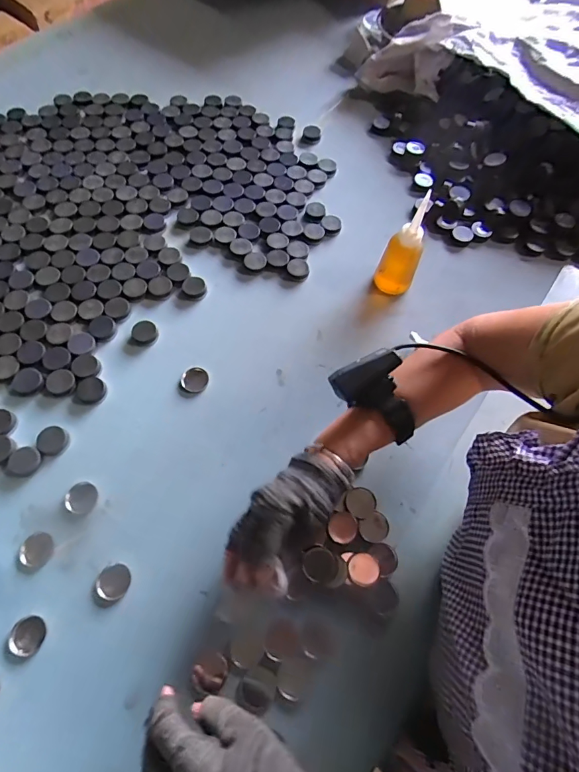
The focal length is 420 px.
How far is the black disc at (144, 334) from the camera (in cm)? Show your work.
Edges: (130, 333), (158, 333)
Physical span ≈ 3.8 cm
Span in the image = 158 − 130 = 28 px
Depth = focal length × physical span / span in the image = 420 × 3.8 / 28 = 57.0 cm
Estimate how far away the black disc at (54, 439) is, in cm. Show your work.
Edges: (35, 441), (69, 441)
Physical span ≈ 3.9 cm
Span in the image = 69 − 35 = 34 px
Depth = focal length × physical span / span in the image = 420 × 3.9 / 34 = 48.2 cm
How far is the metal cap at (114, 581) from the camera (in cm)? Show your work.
Edges: (112, 564), (112, 605)
Physical span ≈ 4.3 cm
Span in the image = 605 − 564 = 41 px
Depth = focal length × physical span / span in the image = 420 × 4.3 / 41 = 44.0 cm
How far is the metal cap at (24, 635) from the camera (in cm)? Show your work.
Edges: (37, 615), (15, 659)
Physical span ≈ 4.8 cm
Span in the image = √((37 − 15)² + (659 − 615)²) = 49 px
Depth = focal length × physical span / span in the image = 420 × 4.8 / 49 = 41.1 cm
